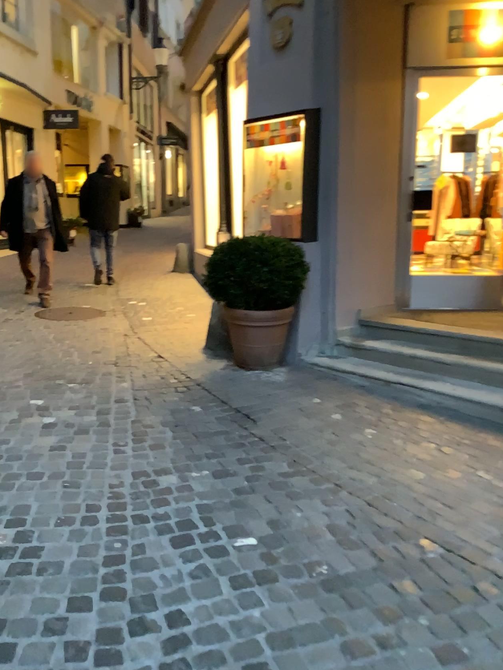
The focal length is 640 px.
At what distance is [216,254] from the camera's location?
4.65m

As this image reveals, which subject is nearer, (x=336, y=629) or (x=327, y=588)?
(x=336, y=629)

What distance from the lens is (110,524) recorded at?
252 centimetres

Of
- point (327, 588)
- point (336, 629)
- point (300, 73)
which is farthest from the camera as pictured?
point (300, 73)

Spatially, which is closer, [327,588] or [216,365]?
[327,588]

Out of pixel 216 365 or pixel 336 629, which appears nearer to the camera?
pixel 336 629

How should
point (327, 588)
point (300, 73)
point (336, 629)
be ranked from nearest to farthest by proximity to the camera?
point (336, 629)
point (327, 588)
point (300, 73)

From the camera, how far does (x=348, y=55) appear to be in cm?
481

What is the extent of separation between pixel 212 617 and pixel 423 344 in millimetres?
3086

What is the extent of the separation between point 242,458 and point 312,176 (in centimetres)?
247

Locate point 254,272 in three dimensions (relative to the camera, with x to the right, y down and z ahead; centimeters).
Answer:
(2, -44, 449)

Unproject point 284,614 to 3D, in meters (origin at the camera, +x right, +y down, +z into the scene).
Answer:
(0.11, 0.88, 2.02)

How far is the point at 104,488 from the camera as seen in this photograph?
2819mm

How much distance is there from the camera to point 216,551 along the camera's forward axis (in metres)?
2.36

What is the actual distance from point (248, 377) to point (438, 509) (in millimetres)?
2052

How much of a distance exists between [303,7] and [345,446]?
331 centimetres

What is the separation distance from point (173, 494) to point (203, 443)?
0.61 m

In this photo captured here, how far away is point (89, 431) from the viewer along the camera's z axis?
11.4 feet

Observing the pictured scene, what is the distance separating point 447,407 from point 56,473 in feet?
7.71

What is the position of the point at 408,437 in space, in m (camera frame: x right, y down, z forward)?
(0.87, 0.57, 3.54)

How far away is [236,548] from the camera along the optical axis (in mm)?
2383

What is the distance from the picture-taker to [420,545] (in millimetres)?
2457

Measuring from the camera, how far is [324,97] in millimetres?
4637
